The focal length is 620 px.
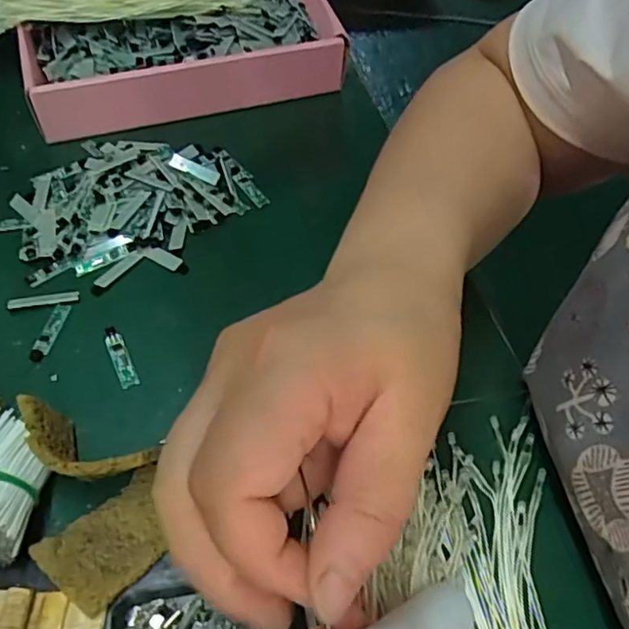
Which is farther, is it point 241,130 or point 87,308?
point 241,130

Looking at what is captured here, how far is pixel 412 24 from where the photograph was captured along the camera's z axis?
2.244m

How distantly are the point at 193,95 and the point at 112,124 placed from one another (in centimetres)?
5.8

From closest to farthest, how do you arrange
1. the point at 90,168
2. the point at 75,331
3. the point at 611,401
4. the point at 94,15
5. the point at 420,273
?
the point at 420,273 < the point at 611,401 < the point at 75,331 < the point at 90,168 < the point at 94,15

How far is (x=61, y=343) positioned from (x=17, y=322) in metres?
0.029

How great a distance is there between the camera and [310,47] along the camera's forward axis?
419mm

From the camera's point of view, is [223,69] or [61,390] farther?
[223,69]

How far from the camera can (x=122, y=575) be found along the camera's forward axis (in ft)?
0.749

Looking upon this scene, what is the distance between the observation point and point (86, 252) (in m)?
0.345

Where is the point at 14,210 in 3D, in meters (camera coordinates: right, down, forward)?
(-0.182, -0.063, 0.369)

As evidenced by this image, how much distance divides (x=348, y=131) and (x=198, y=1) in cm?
14.5

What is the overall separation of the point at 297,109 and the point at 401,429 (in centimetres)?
33.7

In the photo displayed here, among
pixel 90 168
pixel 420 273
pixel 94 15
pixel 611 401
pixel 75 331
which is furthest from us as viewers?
pixel 94 15

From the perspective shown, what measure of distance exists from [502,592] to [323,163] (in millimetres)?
279

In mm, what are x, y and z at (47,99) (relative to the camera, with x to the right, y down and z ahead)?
(-168, -136, 386)

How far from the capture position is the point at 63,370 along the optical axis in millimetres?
302

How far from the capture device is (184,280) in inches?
13.37

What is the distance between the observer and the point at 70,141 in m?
0.413

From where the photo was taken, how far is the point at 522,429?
28.7 cm

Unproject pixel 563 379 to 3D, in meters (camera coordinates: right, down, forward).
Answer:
(0.099, 0.026, 0.251)

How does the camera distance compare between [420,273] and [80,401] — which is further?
[80,401]

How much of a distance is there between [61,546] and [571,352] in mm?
216

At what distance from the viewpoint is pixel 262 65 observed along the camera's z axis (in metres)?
0.417
